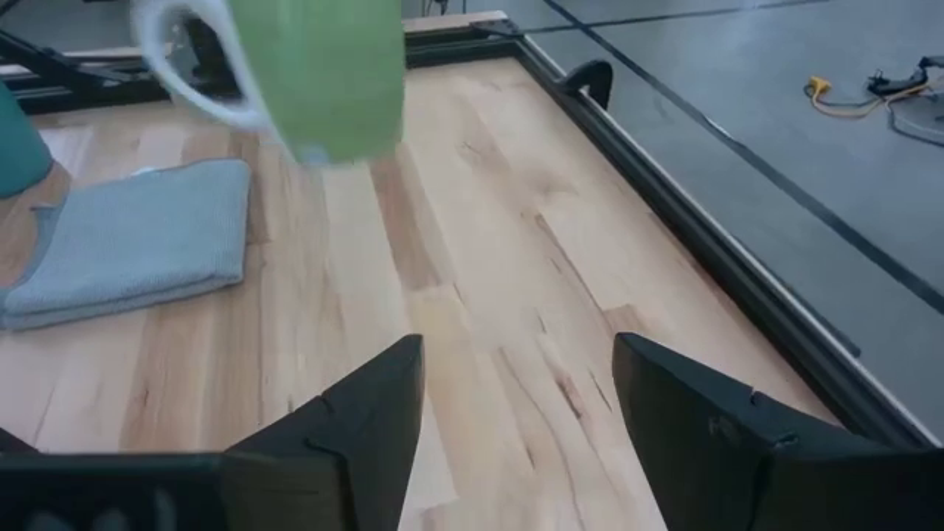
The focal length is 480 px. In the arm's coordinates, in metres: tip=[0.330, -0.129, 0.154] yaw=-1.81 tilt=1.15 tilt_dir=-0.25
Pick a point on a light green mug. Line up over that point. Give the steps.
Light green mug: pixel (313, 50)
Spot straight below the gripper: below the picture
Gap right in the picture: about -0.081 m
Gap up in the picture: about 0.148 m
Picture right, in the arm's axes = (cos(yaw), sin(yaw)) = (cos(-1.81), sin(-1.81)) = (-0.237, -0.972)
Picture up, in the arm's axes = (-sin(yaw), cos(yaw)) = (0.972, -0.237)
Move = gap right * picture right + gap up * picture up = -0.081 * (-0.237, -0.972) + 0.148 * (0.972, -0.237) = (0.163, 0.044) m
Goal = tip + move = (0.330, -0.129) + (0.163, 0.044) = (0.493, -0.085) m
Distance to move = sqrt(0.163^2 + 0.044^2) = 0.169 m
Lined up before moving (within 0.02 m)? 0.169 >= 0.02, so no
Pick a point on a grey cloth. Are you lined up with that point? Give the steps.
Grey cloth: pixel (142, 235)
Spot straight below the gripper: below the picture
Gap right in the picture: about -0.257 m
Gap up in the picture: about 0.210 m
Picture right, in the arm's axes = (cos(yaw), sin(yaw)) = (cos(-1.81), sin(-1.81)) = (-0.237, -0.972)
Picture up, in the arm's axes = (-sin(yaw), cos(yaw)) = (0.972, -0.237)
Move = gap right * picture right + gap up * picture up = -0.257 * (-0.237, -0.972) + 0.210 * (0.972, -0.237) = (0.265, 0.200) m
Goal = tip + move = (0.330, -0.129) + (0.265, 0.200) = (0.595, 0.071) m
Distance to move = sqrt(0.265^2 + 0.200^2) = 0.332 m
Lined up (within 0.02 m)? 0.332 >= 0.02, so no
